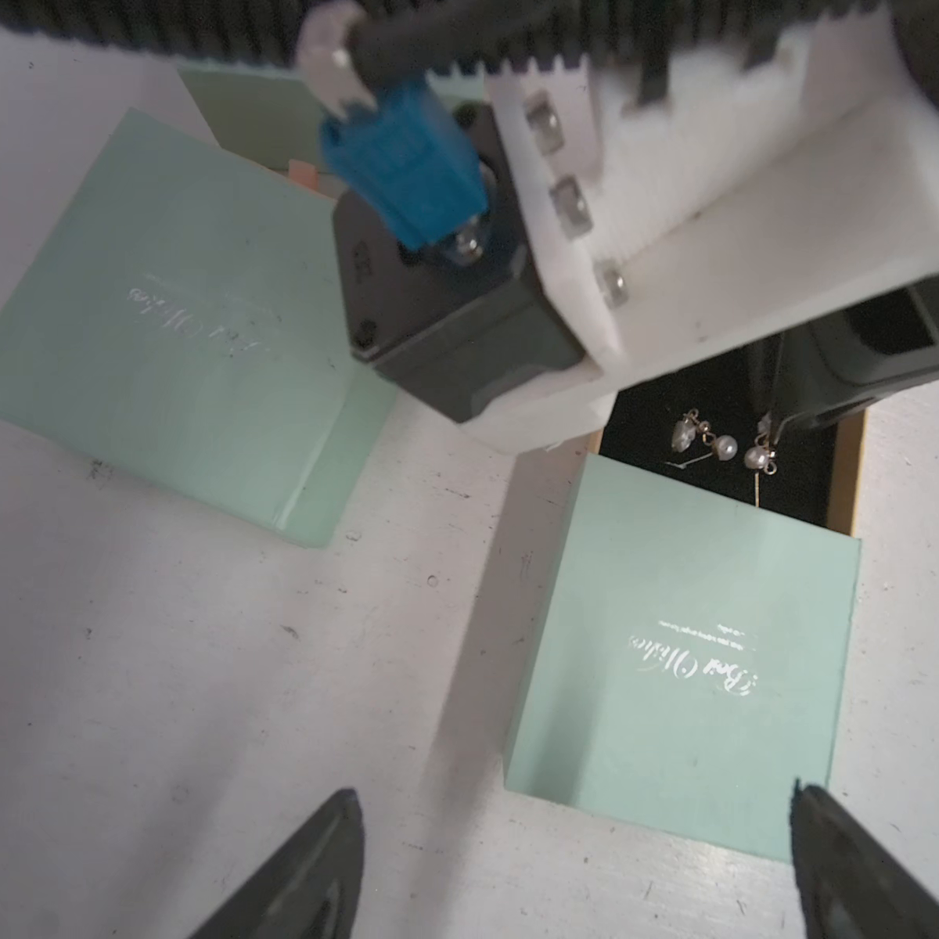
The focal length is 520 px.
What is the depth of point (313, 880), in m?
0.08
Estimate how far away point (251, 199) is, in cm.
14.4
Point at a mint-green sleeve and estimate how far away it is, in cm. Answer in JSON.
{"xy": [685, 650], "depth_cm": 15.3}
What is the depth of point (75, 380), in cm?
13.2
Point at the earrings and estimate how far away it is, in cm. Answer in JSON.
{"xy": [694, 427], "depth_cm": 19.0}
